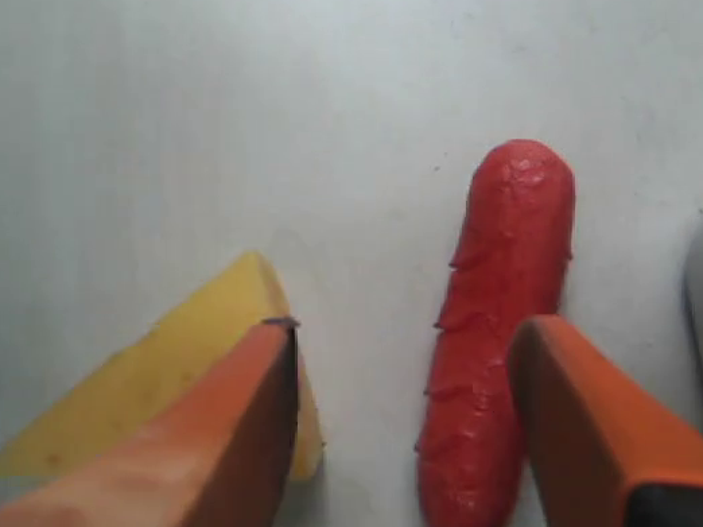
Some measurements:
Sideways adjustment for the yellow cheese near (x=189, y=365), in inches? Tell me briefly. Roughly 1.9in left.
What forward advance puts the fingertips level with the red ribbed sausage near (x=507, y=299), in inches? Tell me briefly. About 1.4in.
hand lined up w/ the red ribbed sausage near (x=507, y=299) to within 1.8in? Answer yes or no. yes
